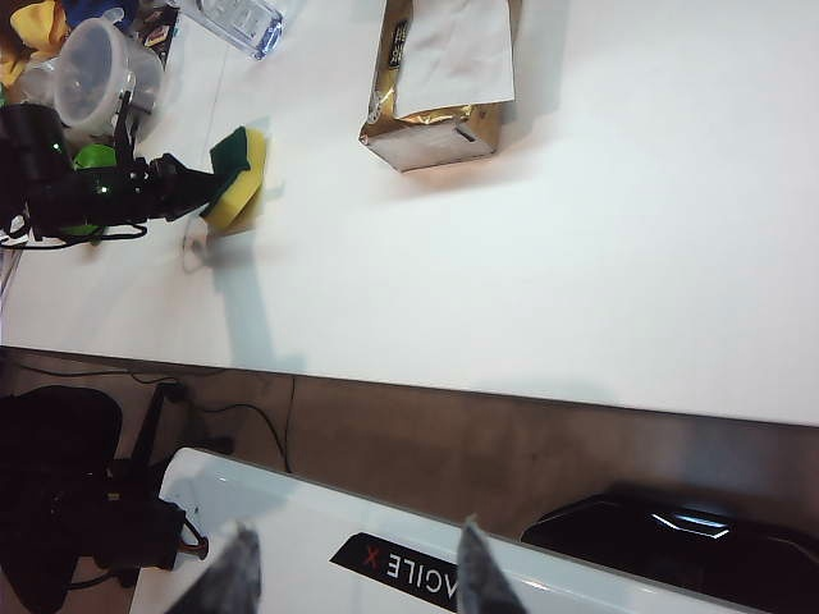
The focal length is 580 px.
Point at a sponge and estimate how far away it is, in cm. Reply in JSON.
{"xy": [239, 179], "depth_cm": 62.5}
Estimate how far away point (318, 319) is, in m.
0.519
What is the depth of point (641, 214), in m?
0.348
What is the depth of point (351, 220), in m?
0.523
